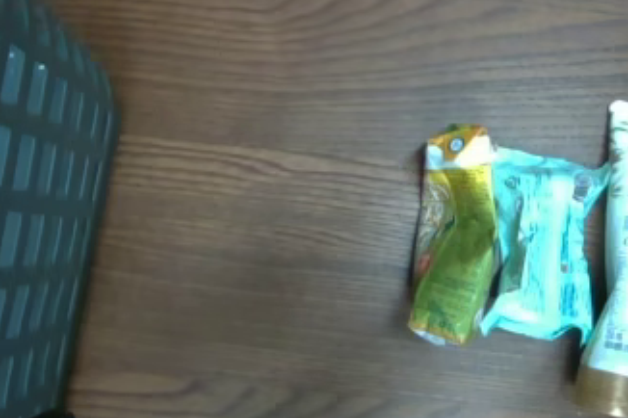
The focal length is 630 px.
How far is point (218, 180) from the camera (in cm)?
43.5
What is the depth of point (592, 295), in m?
0.417
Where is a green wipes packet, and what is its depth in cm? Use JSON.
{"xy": [546, 191], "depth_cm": 40.4}
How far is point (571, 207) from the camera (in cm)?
40.5
